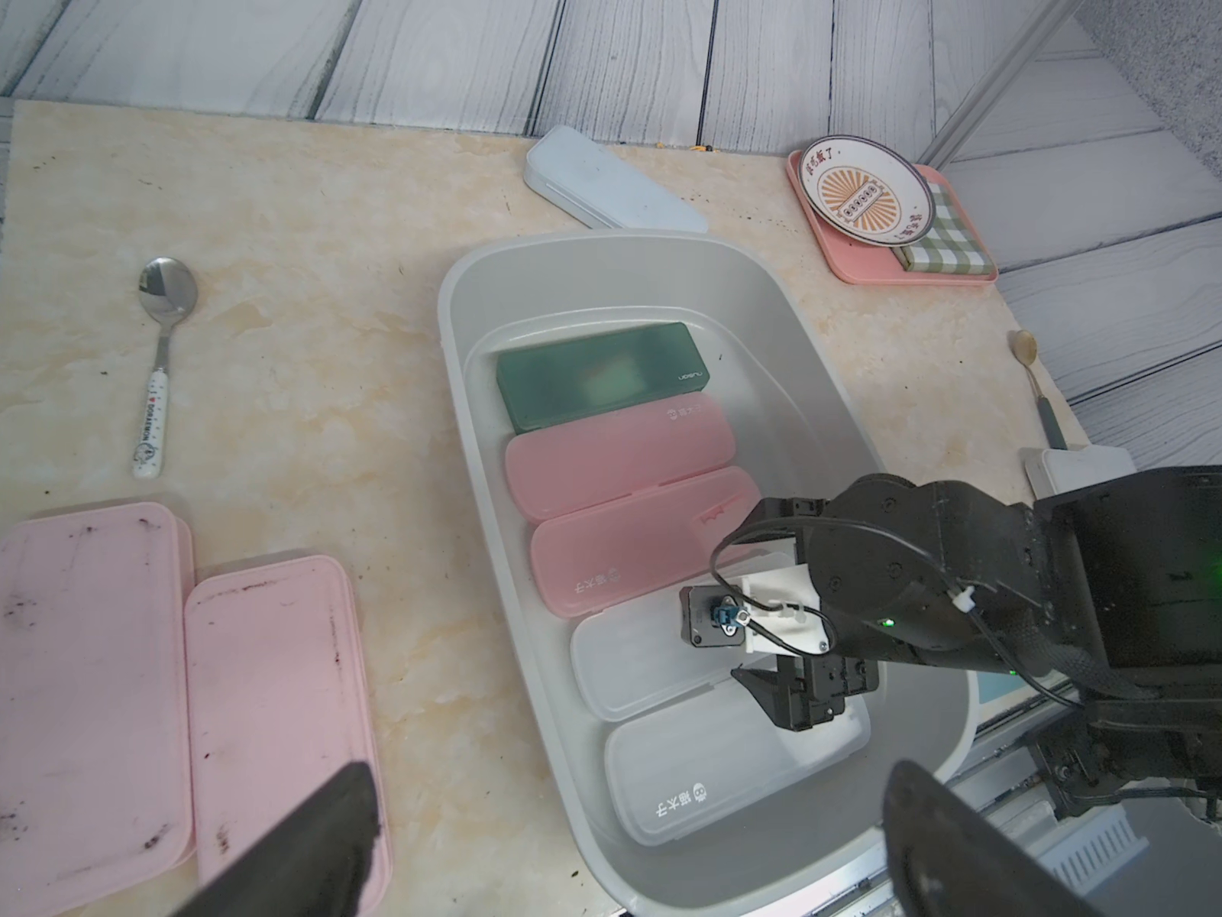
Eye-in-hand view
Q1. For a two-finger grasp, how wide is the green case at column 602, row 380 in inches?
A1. 2.8

